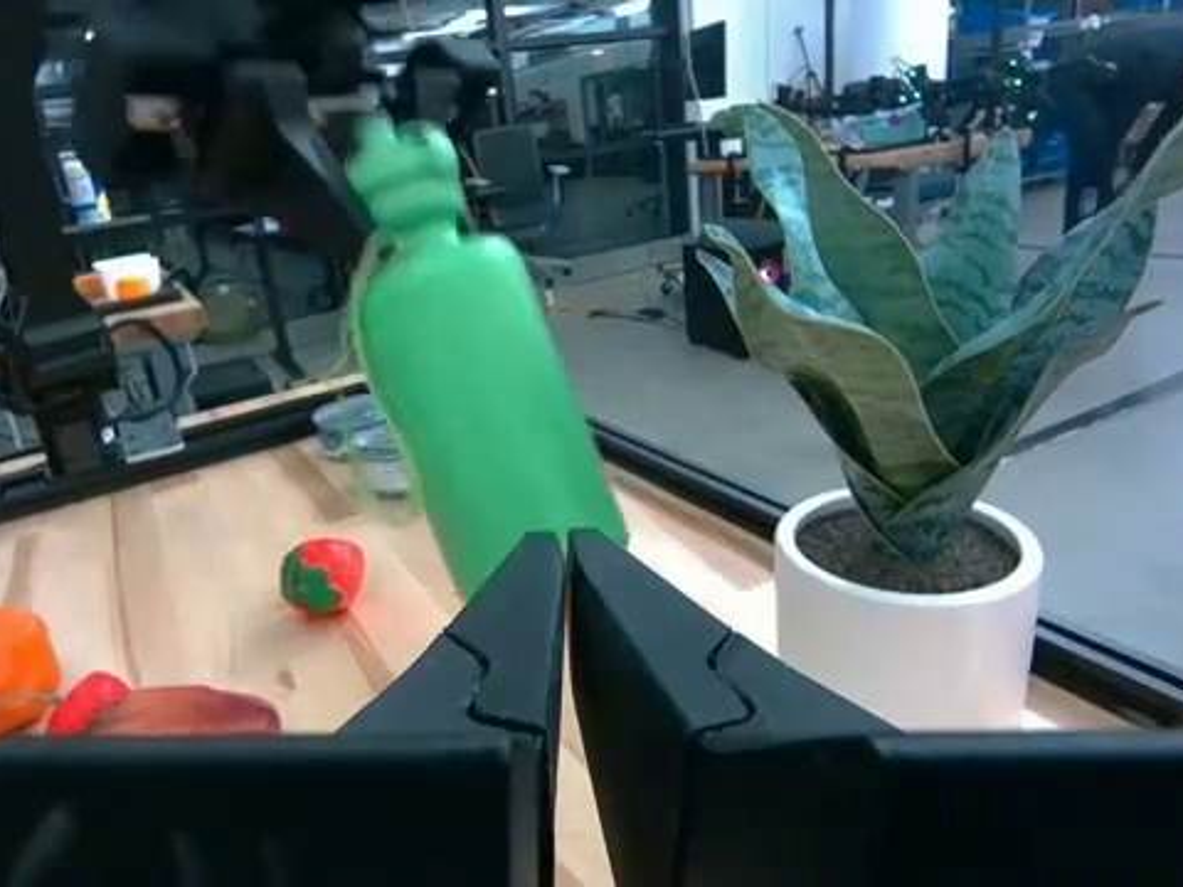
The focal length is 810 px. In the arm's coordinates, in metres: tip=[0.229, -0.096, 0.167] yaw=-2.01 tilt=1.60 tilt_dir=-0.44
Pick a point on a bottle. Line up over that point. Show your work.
Bottle: at (467, 405)
Spot straight below the gripper: below the image
Gap right in the image ≈ -0.030 m
Gap up in the image ≈ 0.183 m
Image right, in the arm's axes = (cos(yaw), sin(yaw)) = (cos(-2.01), sin(-2.01)) = (-0.425, -0.905)
Image up, in the arm's axes = (-sin(yaw), cos(yaw)) = (0.905, -0.425)
Move = gap right × image right + gap up × image up = -0.030 × (-0.425, -0.905) + 0.183 × (0.905, -0.425) = (0.178, -0.051) m
Goal = tip + move = (0.229, -0.096) + (0.178, -0.051) = (0.407, -0.147) m
Length of the move = √(0.178² + (-0.051)²) = 0.185 m
Lined up before the move (within 0.02 m)? 0.185 ≥ 0.02, so no
